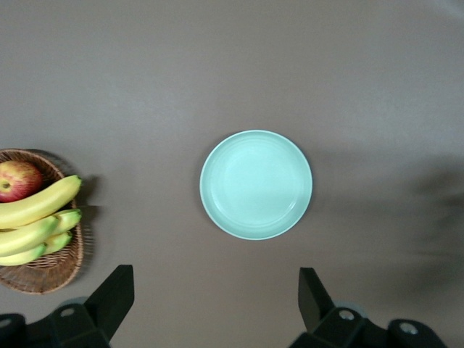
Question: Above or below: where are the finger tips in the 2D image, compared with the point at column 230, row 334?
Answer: In the 2D image, the finger tips are above the point at column 230, row 334.

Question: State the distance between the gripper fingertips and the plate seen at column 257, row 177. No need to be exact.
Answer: Distance is 36 centimetres.

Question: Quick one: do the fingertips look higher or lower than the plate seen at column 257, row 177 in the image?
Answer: The fingertips are lower in the image.

